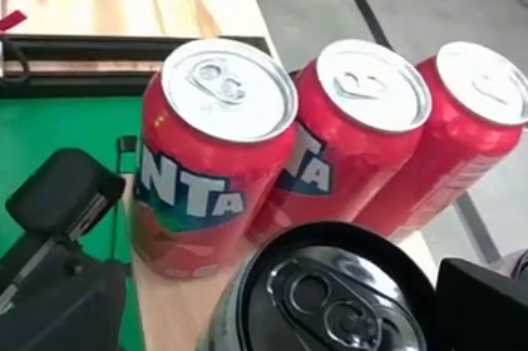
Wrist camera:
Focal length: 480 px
dist the silver-topped can near (217, 133) to the silver-and-red beverage can near (482, 91):
0.137 m
the silver-topped can near (217, 133) - width:
0.055 m
camera depth of the silver-topped can near (217, 133):
0.173 m
